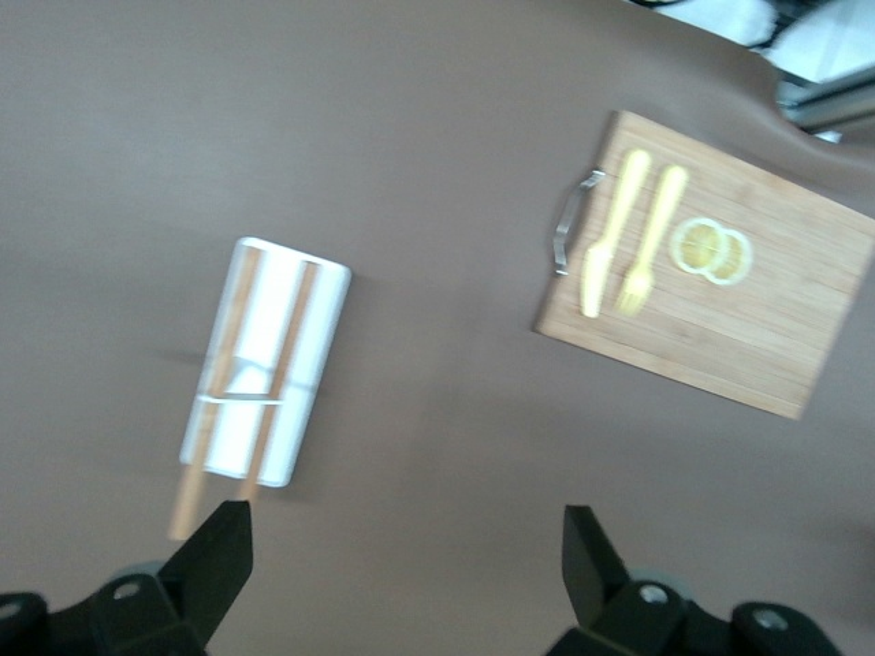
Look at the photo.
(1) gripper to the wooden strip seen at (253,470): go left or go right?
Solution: left
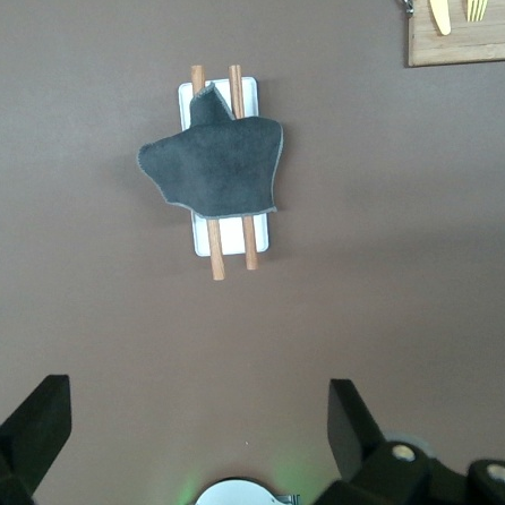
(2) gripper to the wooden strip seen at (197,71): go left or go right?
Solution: left
